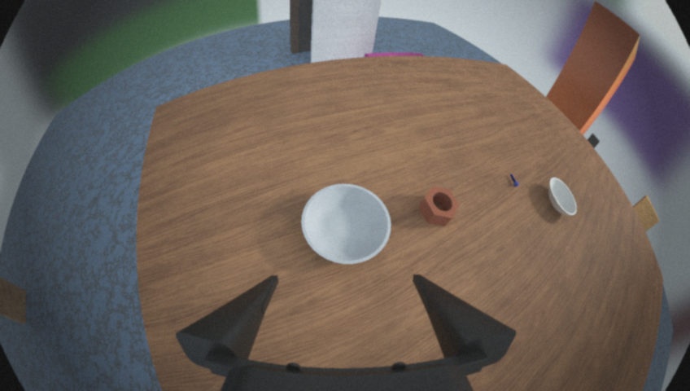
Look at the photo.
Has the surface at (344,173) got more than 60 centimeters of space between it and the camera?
No.
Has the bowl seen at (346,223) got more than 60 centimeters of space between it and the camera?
No.
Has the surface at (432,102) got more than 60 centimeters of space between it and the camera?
No.
